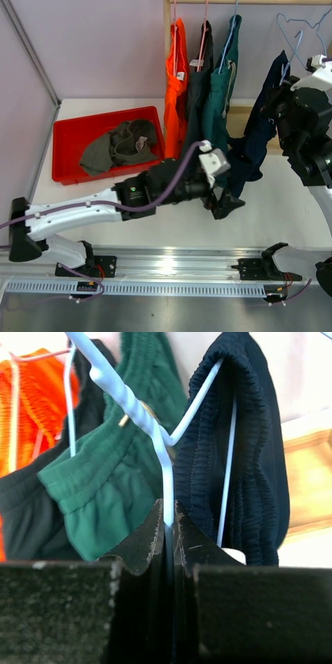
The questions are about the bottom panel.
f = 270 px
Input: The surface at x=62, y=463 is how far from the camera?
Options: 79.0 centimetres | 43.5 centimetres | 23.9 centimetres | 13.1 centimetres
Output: 23.9 centimetres
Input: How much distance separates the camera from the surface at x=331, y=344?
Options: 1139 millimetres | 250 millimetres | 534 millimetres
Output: 534 millimetres
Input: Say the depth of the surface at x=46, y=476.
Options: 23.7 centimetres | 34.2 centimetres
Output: 23.7 centimetres
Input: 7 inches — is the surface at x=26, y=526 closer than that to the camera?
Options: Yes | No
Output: No
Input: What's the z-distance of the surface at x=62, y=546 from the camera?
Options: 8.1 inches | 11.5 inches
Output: 11.5 inches
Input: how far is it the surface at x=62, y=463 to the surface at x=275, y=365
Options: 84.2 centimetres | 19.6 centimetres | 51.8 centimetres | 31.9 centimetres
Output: 51.8 centimetres
